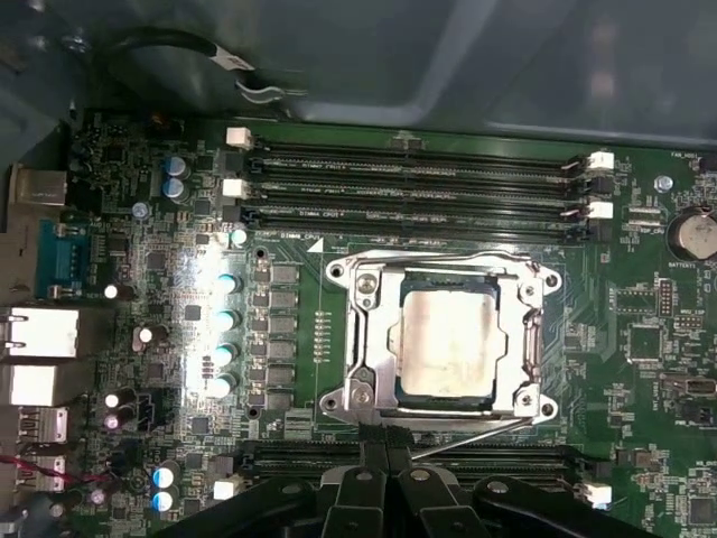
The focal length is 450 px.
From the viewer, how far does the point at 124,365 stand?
18.3cm

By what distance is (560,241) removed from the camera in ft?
0.639

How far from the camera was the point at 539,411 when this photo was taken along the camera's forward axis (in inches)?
7.52

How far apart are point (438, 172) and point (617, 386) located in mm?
125

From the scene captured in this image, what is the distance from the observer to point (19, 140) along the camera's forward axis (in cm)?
12.9

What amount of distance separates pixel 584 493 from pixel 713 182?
0.153 m

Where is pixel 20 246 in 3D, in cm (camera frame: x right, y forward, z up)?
(-12.3, 16.0, 1.1)

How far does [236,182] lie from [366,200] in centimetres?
5.4

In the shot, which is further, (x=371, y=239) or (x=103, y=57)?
(x=371, y=239)

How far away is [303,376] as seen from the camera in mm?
188

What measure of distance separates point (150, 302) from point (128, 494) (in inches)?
3.15

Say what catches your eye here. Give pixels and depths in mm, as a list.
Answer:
- cpu (450,340): 184 mm
- metal-framed socket (364,337): 185 mm
- motherboard (169,281): 185 mm

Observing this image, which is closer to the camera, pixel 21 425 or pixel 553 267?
pixel 21 425

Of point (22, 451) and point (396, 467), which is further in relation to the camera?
point (22, 451)

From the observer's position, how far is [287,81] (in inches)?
6.49

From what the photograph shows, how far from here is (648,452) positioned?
19.6 centimetres

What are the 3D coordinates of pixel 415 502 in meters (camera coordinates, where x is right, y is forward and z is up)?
(0.013, 0.096, -0.050)

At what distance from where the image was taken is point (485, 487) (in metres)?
0.104
